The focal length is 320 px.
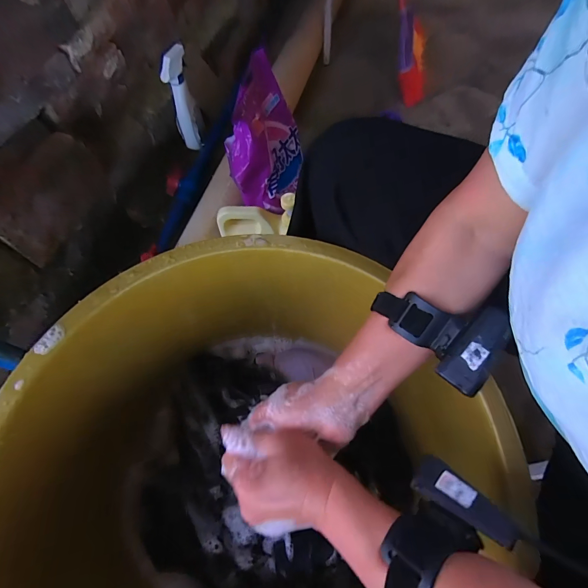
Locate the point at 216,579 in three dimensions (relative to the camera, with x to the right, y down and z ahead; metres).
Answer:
(-0.085, 0.323, 0.364)

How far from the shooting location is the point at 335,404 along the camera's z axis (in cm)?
28.0

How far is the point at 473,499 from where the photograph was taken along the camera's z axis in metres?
0.214

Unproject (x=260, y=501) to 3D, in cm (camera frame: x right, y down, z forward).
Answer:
(-2.5, 16.4, 25.3)

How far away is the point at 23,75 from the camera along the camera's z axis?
0.582 metres

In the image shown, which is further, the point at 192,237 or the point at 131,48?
the point at 131,48

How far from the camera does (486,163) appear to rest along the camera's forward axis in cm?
23.6

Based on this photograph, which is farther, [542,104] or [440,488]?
[440,488]

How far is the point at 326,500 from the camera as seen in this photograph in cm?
24.3

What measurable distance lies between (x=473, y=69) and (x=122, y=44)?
3.376 ft

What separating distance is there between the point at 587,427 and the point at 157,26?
1.083 meters

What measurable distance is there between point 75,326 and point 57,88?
1.811 ft

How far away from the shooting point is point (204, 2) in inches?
37.94

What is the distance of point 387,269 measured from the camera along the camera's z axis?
0.354 meters

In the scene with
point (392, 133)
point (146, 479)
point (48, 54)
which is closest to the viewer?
point (392, 133)

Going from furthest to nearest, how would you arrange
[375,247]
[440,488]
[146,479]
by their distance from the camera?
1. [146,479]
2. [375,247]
3. [440,488]

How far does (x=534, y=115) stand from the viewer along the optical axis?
0.174 meters

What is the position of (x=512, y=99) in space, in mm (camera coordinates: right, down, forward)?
(140, -124, 196)

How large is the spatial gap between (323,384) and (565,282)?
7.68 inches

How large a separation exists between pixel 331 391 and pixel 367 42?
1227mm

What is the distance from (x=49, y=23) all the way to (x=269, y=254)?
64.3cm

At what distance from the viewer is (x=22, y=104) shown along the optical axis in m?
0.579

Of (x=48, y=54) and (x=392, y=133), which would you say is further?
(x=48, y=54)
